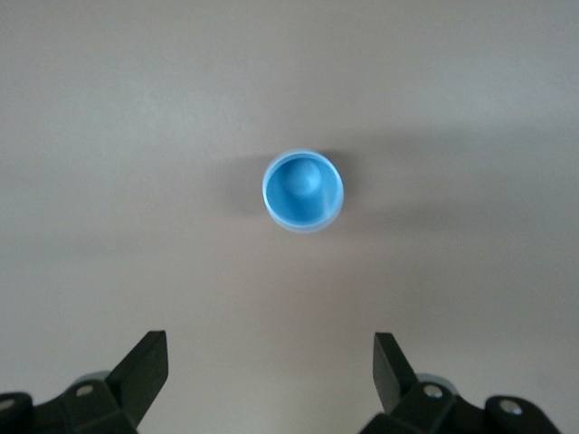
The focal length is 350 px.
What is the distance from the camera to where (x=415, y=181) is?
1.455ft

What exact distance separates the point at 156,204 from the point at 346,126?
0.261 meters

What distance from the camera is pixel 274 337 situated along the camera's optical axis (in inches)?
19.62

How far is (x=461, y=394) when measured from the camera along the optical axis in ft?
1.710

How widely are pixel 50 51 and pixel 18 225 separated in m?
0.225

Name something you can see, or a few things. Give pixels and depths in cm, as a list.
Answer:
- blue cup (302, 191): 43.8 cm

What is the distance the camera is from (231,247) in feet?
1.527

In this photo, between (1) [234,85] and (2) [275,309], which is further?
(2) [275,309]

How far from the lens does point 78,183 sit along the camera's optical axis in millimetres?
445

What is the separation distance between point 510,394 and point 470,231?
270 mm

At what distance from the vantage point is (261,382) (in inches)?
20.33

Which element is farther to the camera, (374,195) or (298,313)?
(298,313)

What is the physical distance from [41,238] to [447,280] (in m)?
0.549

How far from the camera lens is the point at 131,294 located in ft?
1.583

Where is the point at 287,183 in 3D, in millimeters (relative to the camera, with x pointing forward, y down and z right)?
(435, -47, -6)

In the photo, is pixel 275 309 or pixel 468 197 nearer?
pixel 468 197

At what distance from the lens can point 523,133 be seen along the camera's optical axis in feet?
1.406

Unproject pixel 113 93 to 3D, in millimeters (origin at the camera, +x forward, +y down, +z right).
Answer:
(418, -153, -215)
